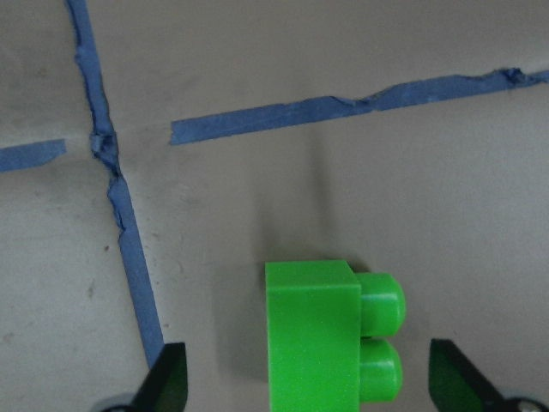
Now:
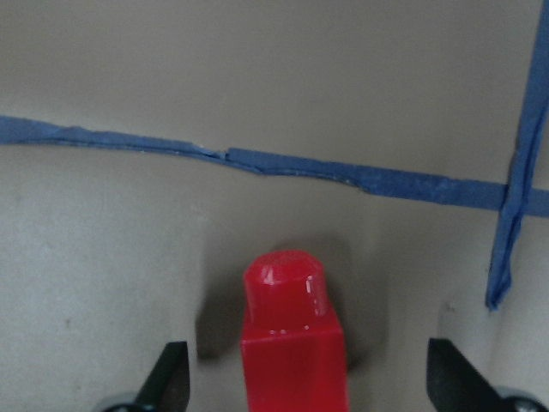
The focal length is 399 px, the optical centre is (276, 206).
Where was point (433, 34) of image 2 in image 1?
out of view
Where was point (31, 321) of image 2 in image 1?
out of view
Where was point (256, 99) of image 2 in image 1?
out of view
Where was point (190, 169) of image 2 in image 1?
out of view
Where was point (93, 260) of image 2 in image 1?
out of view
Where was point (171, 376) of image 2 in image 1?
on the gripper
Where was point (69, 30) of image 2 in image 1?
out of view
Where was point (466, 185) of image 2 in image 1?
out of view
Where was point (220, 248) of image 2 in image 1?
out of view
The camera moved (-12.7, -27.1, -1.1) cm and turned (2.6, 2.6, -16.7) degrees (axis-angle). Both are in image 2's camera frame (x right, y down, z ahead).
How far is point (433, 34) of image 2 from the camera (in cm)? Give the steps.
Same point in image 1: out of view, so can't triangulate
Depth ~ 13.6 cm
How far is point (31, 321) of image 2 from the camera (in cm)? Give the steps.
Same point in image 1: out of view, so can't triangulate
Depth ~ 14.9 cm
